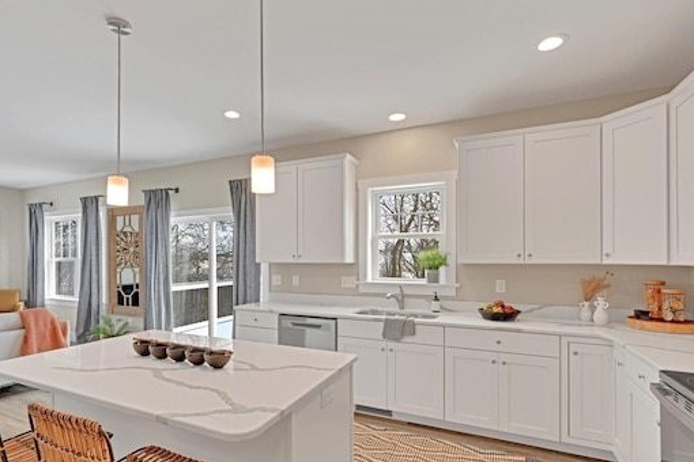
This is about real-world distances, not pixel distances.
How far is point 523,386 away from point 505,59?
2.30 metres

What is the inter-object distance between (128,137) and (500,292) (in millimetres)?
4089

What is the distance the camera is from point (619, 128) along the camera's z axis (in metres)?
2.99

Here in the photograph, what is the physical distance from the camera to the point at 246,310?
3951 mm

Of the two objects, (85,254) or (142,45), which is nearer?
(142,45)

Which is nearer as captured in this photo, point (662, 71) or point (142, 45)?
point (142, 45)

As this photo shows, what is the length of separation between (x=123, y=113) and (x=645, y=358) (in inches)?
166

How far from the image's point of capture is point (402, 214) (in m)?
4.10

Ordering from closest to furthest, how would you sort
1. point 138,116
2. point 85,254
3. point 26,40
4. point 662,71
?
point 26,40
point 662,71
point 138,116
point 85,254

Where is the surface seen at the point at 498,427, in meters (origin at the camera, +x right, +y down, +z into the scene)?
(1.14, 1.49, 2.95)

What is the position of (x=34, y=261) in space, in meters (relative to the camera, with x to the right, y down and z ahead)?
(-5.38, 0.53, 6.39)

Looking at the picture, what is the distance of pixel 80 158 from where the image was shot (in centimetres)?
494

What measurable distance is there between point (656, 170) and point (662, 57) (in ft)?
2.39

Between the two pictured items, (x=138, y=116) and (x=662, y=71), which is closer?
(x=662, y=71)

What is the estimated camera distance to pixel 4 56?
2487 millimetres

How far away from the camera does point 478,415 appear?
300cm

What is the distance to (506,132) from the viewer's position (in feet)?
11.0

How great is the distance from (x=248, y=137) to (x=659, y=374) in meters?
3.87

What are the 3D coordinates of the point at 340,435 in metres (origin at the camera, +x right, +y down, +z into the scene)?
(-0.03, 0.98, 1.82)

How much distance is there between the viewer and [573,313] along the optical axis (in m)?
3.34

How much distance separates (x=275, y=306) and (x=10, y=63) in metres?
2.90

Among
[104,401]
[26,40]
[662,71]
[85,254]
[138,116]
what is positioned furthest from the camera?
[85,254]

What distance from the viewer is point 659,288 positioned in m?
2.93
